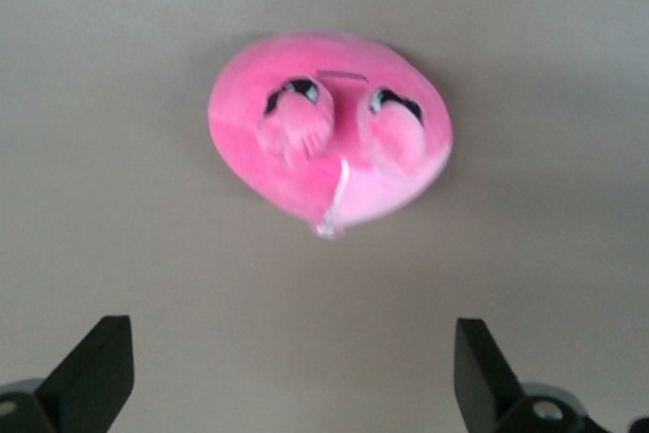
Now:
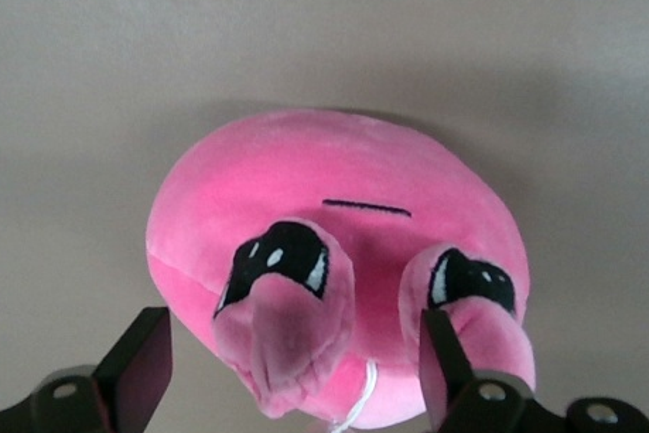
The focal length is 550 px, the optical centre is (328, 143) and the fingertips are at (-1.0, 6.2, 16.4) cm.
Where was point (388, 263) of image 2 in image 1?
[352, 103]
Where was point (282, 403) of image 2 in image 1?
[295, 155]
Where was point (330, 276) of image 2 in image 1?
[319, 98]
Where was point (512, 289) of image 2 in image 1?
[420, 111]
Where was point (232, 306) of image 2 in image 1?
[267, 119]
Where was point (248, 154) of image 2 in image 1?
[271, 51]
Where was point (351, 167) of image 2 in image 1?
[333, 55]
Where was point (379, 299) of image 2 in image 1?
[347, 125]
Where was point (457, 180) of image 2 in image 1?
[398, 65]
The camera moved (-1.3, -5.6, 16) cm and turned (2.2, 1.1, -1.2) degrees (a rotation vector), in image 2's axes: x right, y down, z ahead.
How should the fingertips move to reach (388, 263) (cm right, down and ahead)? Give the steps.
In image 1: (352, 103)
Lens distortion: small
With the camera's turn undone = (352, 103) rotated by (-2.2, -1.1, 1.2) degrees = (342, 125)
Disparity in y = 125 − 263 = -138 px
Pixels from centre = 125 − 143 = -18 px
Depth = (focal length × move down − pixels from centre × move ahead) / disparity = (550 × (-5.6) − (-18) × 16) / (-138) = (-3080 − (-288)) / (-138) = -2792 / (-138) = 20.2 cm
Right of the camera = (x − centre x) × depth / focal length = (388 − 328) × 20.2 / 550 = 2.2 cm
Down from the camera = (y − centre y) × depth / focal length = (263 − 143) × 20.2 / 550 = 4.4 cm
From the fingertips = (right, down, depth) − fingertips = (2.2, 4.4, 20.2) − (-1.0, 6.2, 16.4) = (3.2, -1.8, 3.8) cm
Between the fingers? no
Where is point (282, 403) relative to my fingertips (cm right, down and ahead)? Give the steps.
In image 1: (295, 155)
Lens distortion: small
With the camera's turn undone = (295, 155) rotated by (-2.2, -1.1, 1.2) degrees = (284, 175)
Disparity in y = 175 − 403 = -228 px
Pixels from centre = 175 − 143 = 32 px
Depth = (focal length × move down − pixels from centre × move ahead) / disparity = (550 × (-5.6) − 32 × 16) / (-228) = (-3080 − 512) / (-228) = -3592 / (-228) = 15.8 cm
Right of the camera = (x − centre x) × depth / focal length = (282 − 328) × 15.8 / 550 = -1.3 cm
Down from the camera = (y − centre y) × depth / focal length = (403 − 143) × 15.8 / 550 = 7.5 cm
From the fingertips = (right, down, depth) − fingertips = (-1.3, 7.5, 15.8) − (-1.0, 6.2, 16.4) = (-0.3, 1.3, -0.6) cm
Between the fingers? maybe
